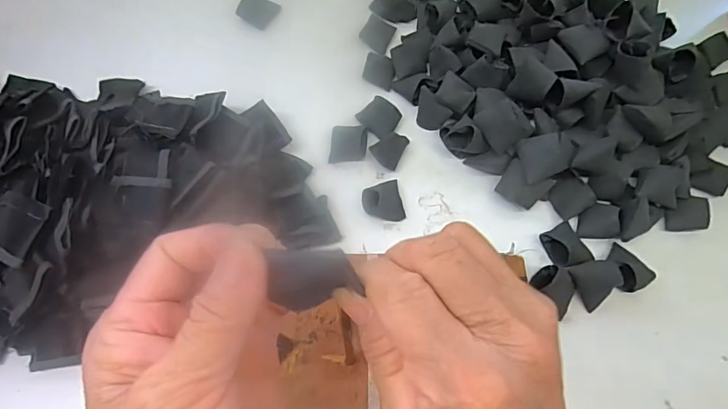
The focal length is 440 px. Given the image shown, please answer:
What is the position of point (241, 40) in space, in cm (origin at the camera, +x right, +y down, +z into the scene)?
(-14.1, -19.0, 50.9)

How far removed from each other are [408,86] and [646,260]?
288mm

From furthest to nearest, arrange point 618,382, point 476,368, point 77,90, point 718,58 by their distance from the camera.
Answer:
1. point 718,58
2. point 77,90
3. point 618,382
4. point 476,368

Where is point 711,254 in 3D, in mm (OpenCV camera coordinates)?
(321, 46, 407)

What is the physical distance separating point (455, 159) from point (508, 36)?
0.145 meters

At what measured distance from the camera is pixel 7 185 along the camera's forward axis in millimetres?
357

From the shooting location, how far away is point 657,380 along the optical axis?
36.4cm

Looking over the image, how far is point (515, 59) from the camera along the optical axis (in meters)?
0.452

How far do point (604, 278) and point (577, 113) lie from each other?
163mm

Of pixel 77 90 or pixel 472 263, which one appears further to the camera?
pixel 77 90

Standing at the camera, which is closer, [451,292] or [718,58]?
[451,292]

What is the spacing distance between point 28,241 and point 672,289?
530mm

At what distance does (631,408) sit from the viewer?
1.168 ft

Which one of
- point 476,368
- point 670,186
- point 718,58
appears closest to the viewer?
point 476,368

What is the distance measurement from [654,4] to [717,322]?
367 millimetres

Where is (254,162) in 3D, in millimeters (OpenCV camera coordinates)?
(-99, -38, 399)

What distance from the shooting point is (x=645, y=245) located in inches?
16.26

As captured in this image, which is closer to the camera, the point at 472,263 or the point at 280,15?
the point at 472,263

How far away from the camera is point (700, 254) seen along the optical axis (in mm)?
407

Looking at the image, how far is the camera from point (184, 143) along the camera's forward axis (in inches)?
15.08

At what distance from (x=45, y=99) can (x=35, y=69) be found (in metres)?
0.081

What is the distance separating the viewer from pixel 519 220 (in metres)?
0.417

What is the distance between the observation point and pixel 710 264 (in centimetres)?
40.4
